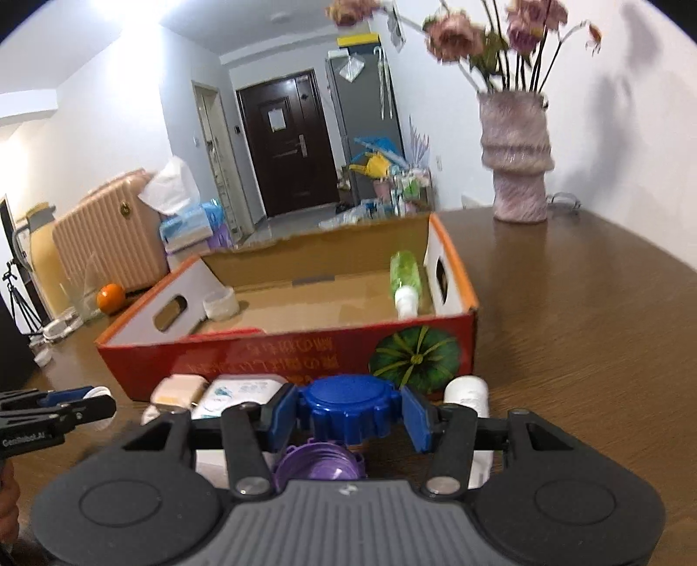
Tell me which of the blue lid at column 351, row 412 and the purple lid at column 318, row 468 is more distant from the lens. -> The purple lid.
How far back from the lens is point column 338, row 187? -> 4.140 m.
Is it point column 98, row 189 or point column 214, row 313 that's farther from the camera? -> Point column 98, row 189.
how about point column 400, row 126, is it farther than 1 m from the camera -> Yes.
How far off is point column 123, row 472 from whoever took this picture? -> 0.050 m.
Depth to point column 285, row 183, please. -> 4.436 m.
camera to point column 559, row 281 distance pls -> 0.315 m.
How far is the purple lid at column 318, row 468 to the blue lid at column 351, row 412? -> 0.068 m.
